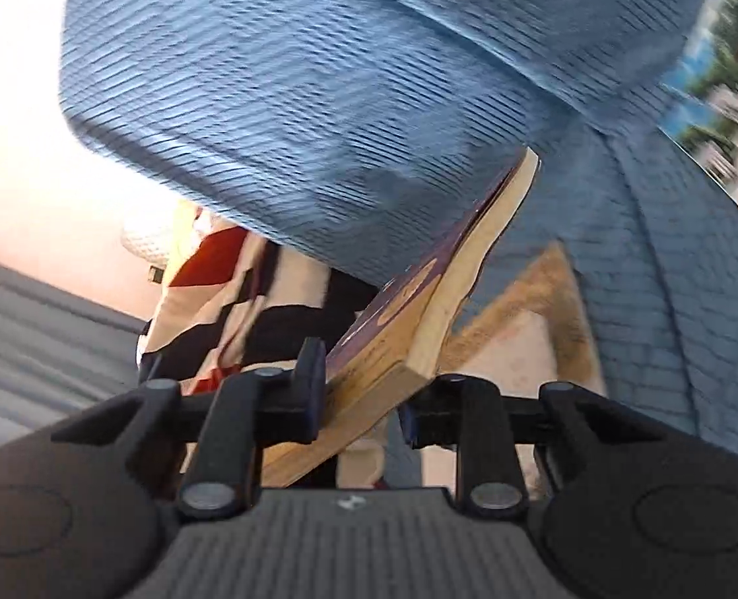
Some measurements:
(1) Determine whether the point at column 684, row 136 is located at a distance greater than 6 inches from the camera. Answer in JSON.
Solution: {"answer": true}
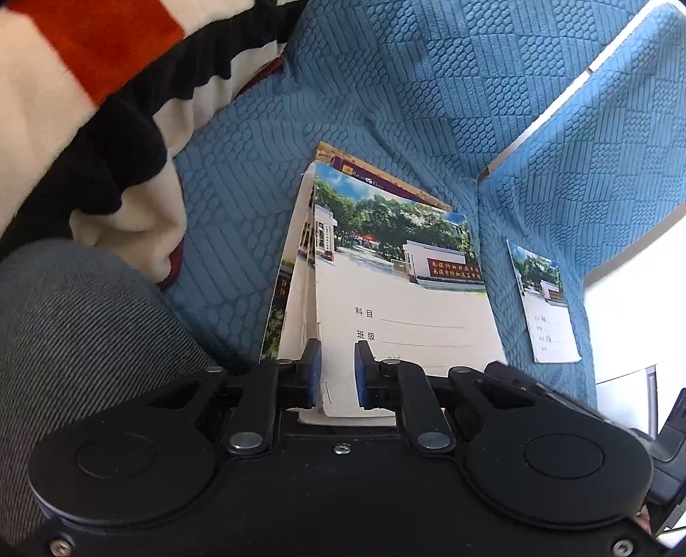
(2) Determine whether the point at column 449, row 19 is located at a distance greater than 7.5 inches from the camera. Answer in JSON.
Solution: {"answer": true}
